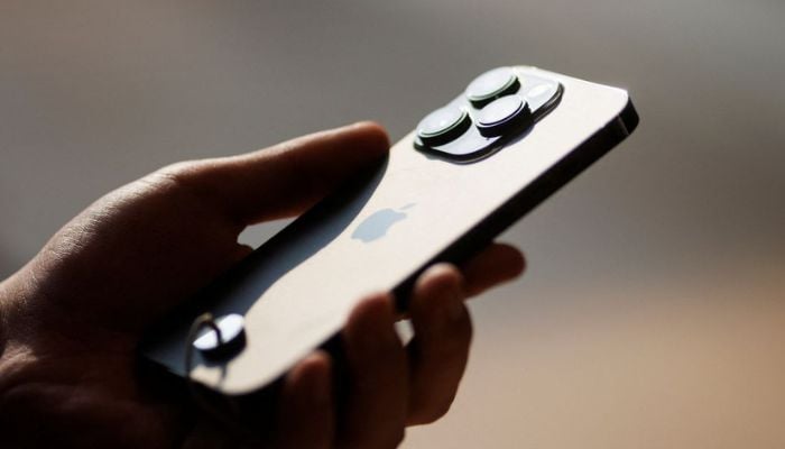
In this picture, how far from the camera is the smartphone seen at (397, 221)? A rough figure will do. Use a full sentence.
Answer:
The smartphone seen at (397, 221) sits 38 centimeters from the camera.
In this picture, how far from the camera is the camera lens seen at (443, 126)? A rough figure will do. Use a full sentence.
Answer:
The camera lens seen at (443, 126) sits 41 centimeters from the camera.
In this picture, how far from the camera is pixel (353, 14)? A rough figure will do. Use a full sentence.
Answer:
Pixel (353, 14) sits 55 centimeters from the camera.
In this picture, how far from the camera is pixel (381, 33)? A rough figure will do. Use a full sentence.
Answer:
Pixel (381, 33) sits 54 centimeters from the camera.
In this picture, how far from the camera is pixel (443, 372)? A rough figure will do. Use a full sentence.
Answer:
Pixel (443, 372) sits 38 centimeters from the camera.
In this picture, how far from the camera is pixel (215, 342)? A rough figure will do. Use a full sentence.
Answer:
Pixel (215, 342) sits 35 centimeters from the camera.
